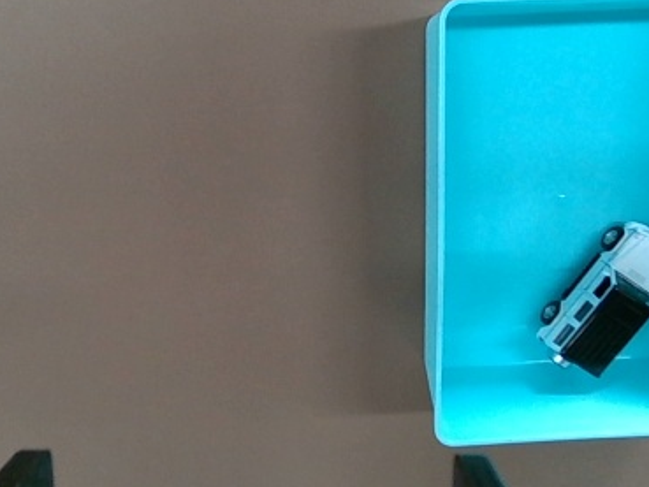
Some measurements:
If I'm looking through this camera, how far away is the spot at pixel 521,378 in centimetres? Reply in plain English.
The camera is separated from the spot at pixel 521,378 by 59.7 centimeters.
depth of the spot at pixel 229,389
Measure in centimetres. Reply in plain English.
The distance between the lens and the spot at pixel 229,389 is 61.0 centimeters.
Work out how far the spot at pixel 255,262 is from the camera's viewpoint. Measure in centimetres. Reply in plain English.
The depth of the spot at pixel 255,262 is 57.3 centimeters.
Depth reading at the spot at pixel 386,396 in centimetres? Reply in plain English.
The z-distance from the camera to the spot at pixel 386,396 is 61.8 centimeters.
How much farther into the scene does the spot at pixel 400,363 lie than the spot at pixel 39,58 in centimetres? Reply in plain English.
Depth-wise, the spot at pixel 400,363 exceeds the spot at pixel 39,58 by 9.3 centimeters.
